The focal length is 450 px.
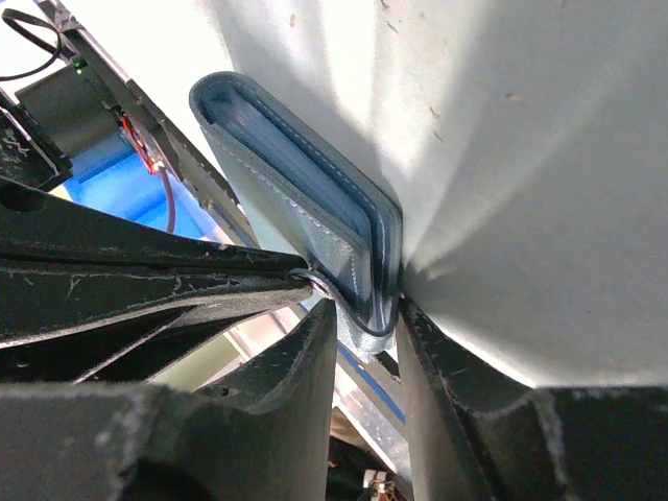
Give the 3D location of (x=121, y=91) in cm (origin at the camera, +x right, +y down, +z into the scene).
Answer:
(-16.5, -12.4, 36.2)

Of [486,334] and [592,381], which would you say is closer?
[592,381]

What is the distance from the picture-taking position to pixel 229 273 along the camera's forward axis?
5.26 inches

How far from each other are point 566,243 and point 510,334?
0.04m

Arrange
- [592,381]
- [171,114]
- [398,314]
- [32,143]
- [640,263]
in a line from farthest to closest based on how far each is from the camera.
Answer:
[32,143]
[171,114]
[398,314]
[592,381]
[640,263]

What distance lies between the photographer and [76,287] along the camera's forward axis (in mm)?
111

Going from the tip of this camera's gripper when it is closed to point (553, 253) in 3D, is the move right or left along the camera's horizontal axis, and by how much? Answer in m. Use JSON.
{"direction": "right", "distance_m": 0.025}

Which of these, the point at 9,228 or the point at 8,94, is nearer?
the point at 9,228

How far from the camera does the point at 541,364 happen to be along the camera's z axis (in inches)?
3.87

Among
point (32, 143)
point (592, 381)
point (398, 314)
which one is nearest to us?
point (592, 381)

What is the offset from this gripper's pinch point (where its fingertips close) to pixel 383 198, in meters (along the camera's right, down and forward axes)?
(0.001, -0.030, -0.042)

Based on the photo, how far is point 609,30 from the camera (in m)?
0.04

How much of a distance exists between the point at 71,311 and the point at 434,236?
0.282ft

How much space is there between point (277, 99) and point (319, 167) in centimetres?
2.5

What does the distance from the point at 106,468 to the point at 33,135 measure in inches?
16.16

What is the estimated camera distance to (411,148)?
0.09m

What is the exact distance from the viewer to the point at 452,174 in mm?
81

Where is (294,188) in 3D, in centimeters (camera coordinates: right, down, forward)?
(-1.0, -1.6, 11.8)

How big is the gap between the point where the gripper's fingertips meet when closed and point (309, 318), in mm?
35

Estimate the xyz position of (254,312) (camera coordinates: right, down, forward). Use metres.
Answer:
(-0.027, 0.021, 0.155)

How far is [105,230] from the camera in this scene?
12.0cm

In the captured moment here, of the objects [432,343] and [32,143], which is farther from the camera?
[32,143]

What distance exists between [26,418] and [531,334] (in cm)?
8.8

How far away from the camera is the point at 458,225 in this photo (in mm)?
90

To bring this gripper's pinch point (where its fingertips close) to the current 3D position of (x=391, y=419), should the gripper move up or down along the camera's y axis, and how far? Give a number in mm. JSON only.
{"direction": "down", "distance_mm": 99}

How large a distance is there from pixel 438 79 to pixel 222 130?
74 mm

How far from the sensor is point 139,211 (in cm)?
61.7
